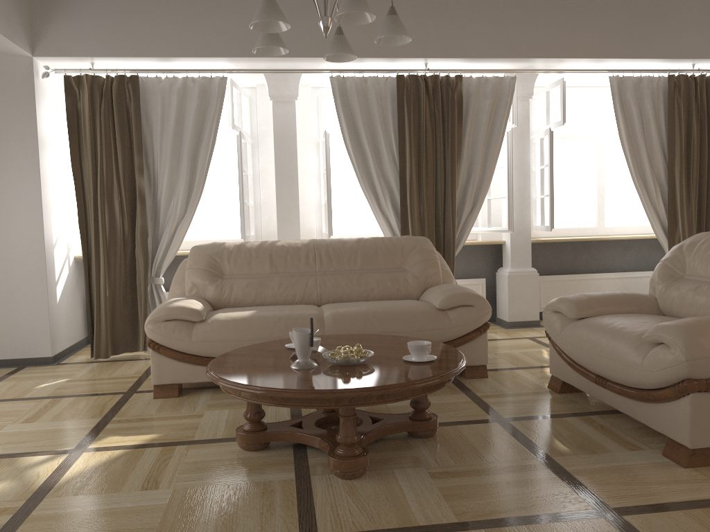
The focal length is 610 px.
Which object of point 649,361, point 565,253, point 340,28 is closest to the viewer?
point 649,361

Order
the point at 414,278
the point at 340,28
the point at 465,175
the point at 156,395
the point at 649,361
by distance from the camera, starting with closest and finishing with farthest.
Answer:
the point at 649,361
the point at 340,28
the point at 156,395
the point at 414,278
the point at 465,175

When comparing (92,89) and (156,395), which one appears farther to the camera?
(92,89)

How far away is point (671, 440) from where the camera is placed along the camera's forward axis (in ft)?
8.25

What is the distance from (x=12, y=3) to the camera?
13.8 feet

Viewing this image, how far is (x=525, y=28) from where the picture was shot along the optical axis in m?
4.99

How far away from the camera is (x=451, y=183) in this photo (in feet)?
16.6

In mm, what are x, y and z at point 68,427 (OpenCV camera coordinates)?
(-1471, 827, 3155)

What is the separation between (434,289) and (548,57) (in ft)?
7.62

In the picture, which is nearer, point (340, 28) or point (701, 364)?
point (701, 364)

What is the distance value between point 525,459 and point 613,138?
15.2 feet

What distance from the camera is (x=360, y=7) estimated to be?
237 centimetres

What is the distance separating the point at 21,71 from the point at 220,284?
2236mm

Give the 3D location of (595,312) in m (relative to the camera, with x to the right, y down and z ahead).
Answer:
(1.29, 0.25, 3.30)

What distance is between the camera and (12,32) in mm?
4198

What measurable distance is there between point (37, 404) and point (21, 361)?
126 centimetres

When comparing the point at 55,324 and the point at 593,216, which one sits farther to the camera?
the point at 593,216

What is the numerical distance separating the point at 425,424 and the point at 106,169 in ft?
10.8

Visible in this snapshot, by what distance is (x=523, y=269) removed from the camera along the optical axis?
5643 millimetres

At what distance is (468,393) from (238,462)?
4.89 feet

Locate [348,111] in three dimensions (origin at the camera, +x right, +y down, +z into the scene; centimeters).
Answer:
(-5, -127, 506)

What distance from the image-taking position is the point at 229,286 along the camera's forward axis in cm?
415

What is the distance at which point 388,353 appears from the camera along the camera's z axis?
2.83 m
